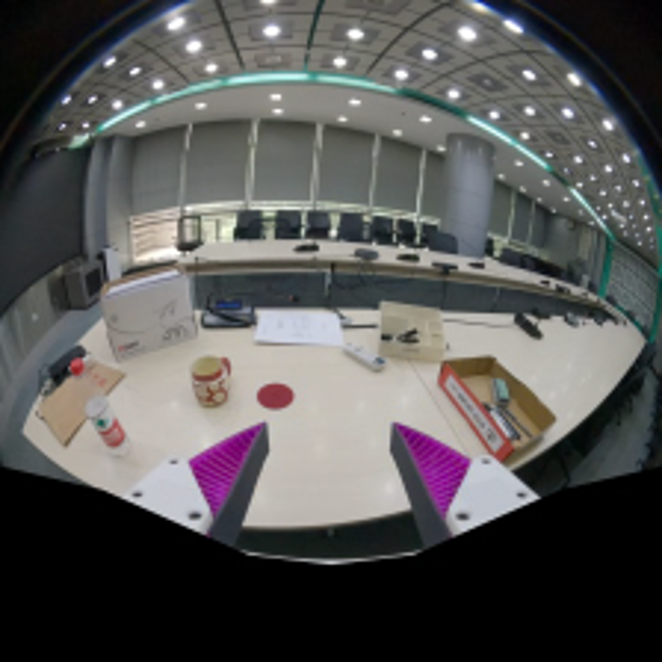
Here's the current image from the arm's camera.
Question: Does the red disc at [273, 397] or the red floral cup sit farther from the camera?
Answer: I think the red disc.

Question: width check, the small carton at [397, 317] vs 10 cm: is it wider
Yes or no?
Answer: Yes

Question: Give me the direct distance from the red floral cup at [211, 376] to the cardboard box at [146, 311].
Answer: Around 36.2 cm, point to point.

